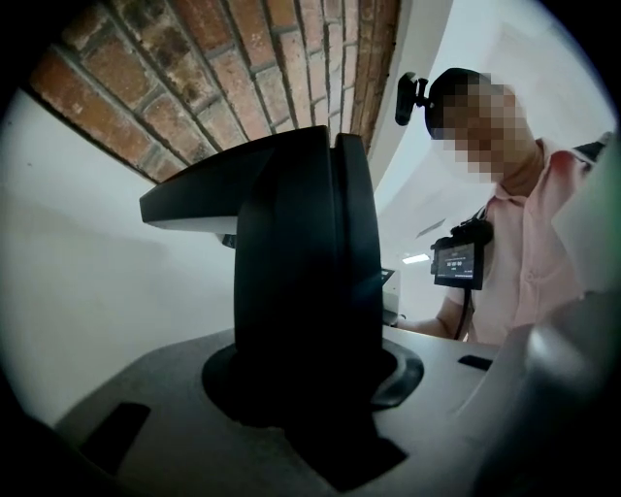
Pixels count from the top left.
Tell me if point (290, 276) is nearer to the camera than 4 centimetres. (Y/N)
N
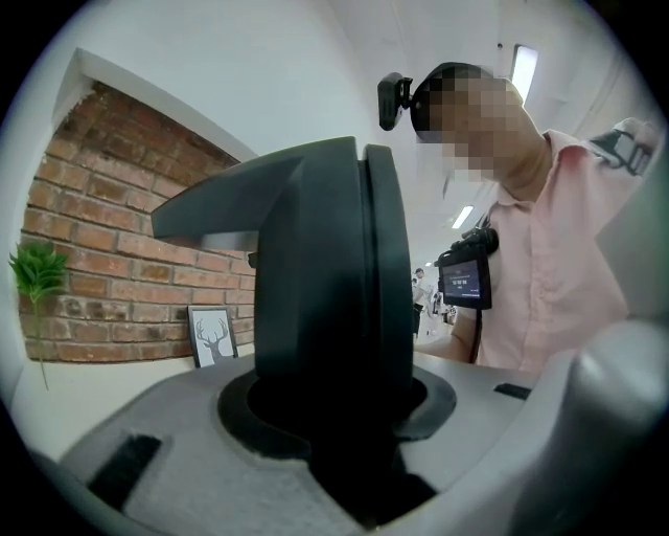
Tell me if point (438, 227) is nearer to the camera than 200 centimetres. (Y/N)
N
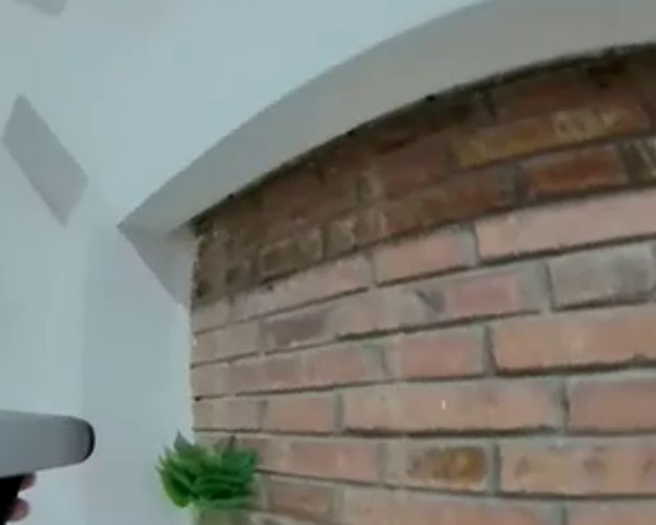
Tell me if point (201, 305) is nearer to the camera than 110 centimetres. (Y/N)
Y
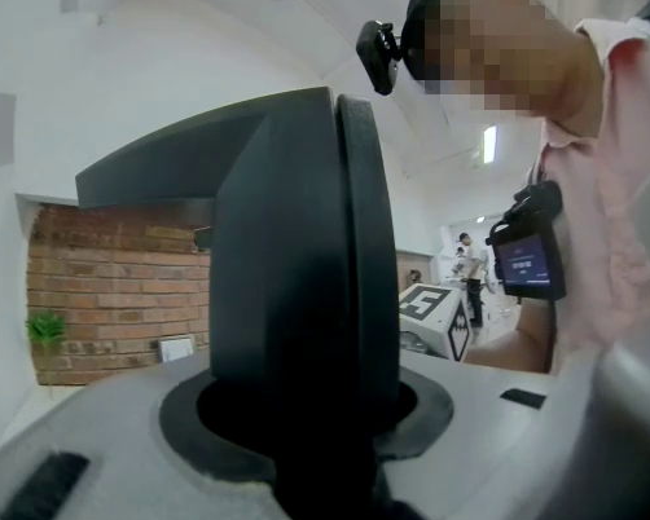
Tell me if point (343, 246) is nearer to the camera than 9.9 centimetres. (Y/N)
Y
